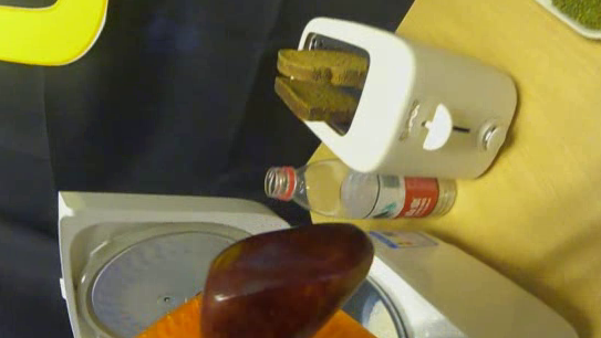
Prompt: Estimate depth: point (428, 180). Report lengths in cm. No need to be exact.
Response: Looks like 36 centimeters.

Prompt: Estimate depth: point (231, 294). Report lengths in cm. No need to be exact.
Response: Looks like 7 centimeters.

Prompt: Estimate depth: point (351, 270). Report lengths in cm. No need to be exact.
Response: Looks like 7 centimeters.

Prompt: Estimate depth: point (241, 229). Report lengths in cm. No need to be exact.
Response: Looks like 31 centimeters.

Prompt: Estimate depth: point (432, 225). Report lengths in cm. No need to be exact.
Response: Looks like 41 centimeters.

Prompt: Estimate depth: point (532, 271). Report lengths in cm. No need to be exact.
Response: Looks like 27 centimeters.

